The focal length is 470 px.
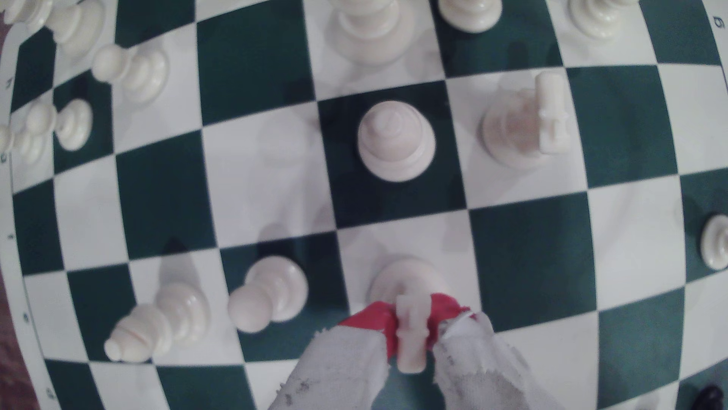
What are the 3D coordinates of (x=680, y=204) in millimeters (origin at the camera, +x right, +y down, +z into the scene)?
(98, -3, 124)

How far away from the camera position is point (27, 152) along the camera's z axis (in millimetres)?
131

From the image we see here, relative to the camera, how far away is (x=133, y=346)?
0.321 feet

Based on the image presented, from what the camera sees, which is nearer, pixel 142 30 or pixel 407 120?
pixel 407 120

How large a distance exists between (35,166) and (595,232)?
0.688 feet

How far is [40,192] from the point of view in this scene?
139 millimetres

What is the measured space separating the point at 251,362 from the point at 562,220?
0.104 m

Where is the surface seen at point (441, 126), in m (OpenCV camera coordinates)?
(0.016, -0.025, 0.129)

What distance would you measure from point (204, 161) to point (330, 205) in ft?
0.137

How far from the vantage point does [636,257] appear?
0.126m

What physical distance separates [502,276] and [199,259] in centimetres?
9.1

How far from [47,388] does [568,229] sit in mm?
226

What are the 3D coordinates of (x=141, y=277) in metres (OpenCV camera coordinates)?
(-0.081, 0.021, 0.137)

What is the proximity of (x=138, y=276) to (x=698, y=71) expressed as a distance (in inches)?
8.23

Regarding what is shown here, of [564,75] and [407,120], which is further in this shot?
[564,75]

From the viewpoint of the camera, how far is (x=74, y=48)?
0.127 meters

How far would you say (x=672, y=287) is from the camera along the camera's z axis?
126 mm

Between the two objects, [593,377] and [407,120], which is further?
[593,377]

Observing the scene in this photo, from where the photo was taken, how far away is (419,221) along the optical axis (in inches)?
5.13

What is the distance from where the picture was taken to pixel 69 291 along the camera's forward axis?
0.140 m

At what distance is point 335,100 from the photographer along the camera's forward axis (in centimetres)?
13.0
